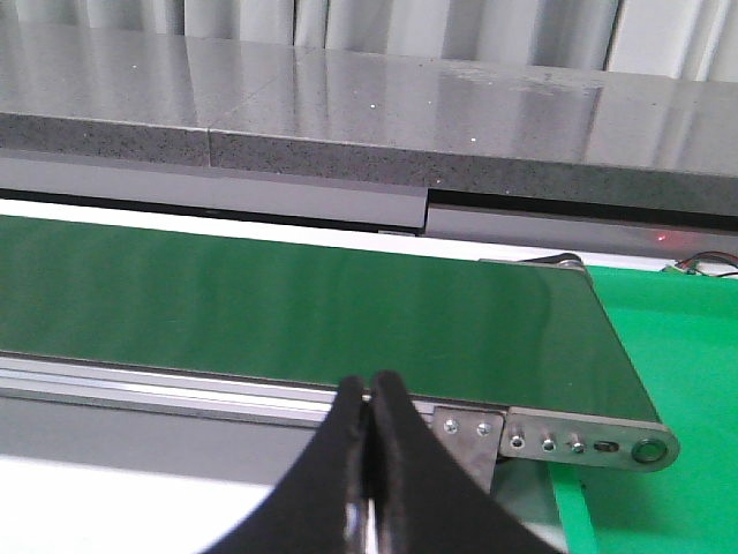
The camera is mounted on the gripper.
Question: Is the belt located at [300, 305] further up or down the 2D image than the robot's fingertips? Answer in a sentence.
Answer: The belt located at [300, 305] is further up in the 2D image.

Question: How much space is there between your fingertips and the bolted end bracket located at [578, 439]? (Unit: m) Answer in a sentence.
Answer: Measured at the fingertips, my distance to the bolted end bracket located at [578, 439] is 0.188 m.

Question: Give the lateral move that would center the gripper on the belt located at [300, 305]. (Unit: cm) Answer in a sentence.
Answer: Lining my fingers up with the belt located at [300, 305] takes a sideways move of 4.4 cm left.

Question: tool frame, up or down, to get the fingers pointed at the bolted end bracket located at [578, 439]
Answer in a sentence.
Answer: In the gripper frame, the vertical direction toward the bolted end bracket located at [578, 439] is down.

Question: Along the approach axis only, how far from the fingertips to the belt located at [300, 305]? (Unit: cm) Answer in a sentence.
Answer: The fingertips would draw even with the belt located at [300, 305] after a forward move of 21.0 cm.

